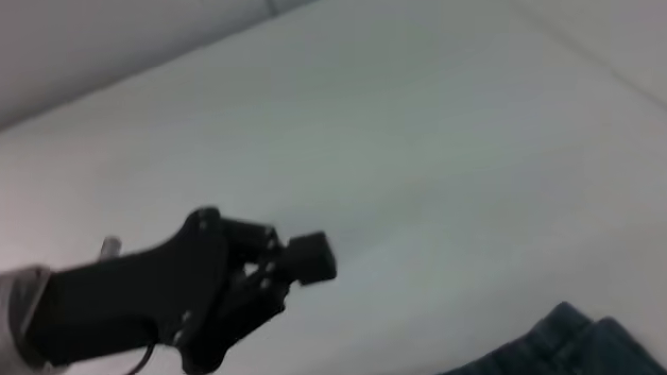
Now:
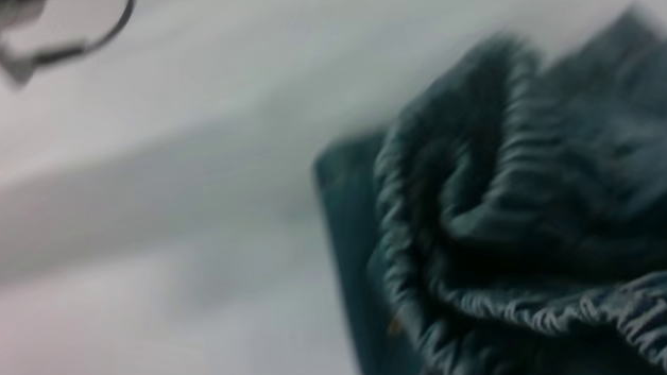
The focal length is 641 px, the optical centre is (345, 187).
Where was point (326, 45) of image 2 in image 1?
[321, 309]
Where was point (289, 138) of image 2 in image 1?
out of view
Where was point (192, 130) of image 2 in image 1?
out of view
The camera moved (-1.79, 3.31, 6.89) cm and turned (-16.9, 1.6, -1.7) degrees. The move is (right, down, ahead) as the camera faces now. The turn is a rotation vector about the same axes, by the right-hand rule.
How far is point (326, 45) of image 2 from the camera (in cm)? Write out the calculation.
Match in image 1: (321, 309)
Lens distortion: small
Without the rotation = (321, 309) rotated by (16.9, -1.6, 1.7) degrees = (303, 117)
Shift in y = 117 - 45 = 72 px
Pixels from centre = 117 - 187 = -70 px
Depth = (focal length * move down - pixels from centre * move ahead) / shift = (641 * 3.31 - (-70) * 6.89) / 72 = (2121.71 - (-482.3)) / 72 = 2604.01 / 72 = 36.2 cm
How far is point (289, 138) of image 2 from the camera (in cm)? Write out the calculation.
Match in image 1: out of view, so can't triangulate
Estimated depth ≈ 33.7 cm
